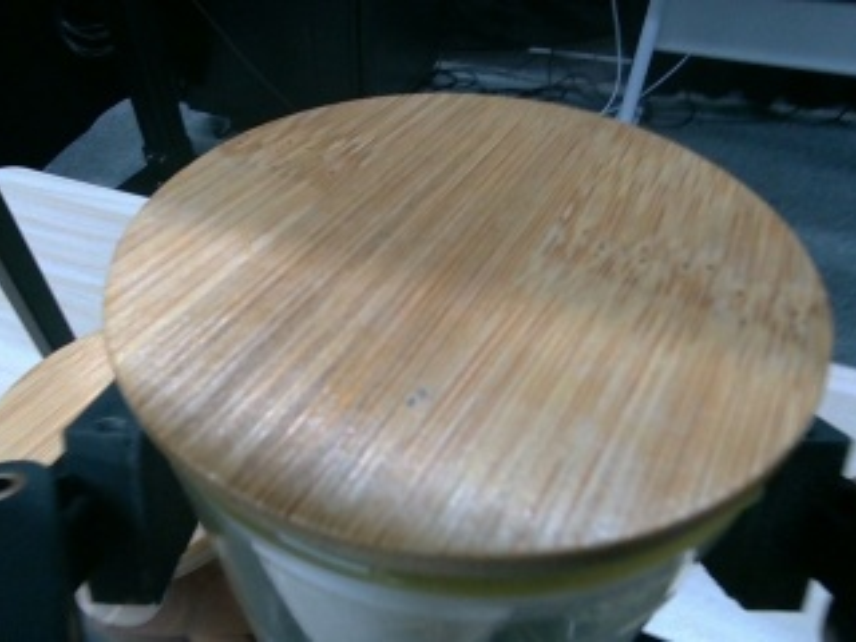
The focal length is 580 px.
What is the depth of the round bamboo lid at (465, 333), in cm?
4.2
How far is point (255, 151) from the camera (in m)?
0.063
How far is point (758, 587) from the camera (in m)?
0.067
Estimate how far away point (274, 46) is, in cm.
143.5
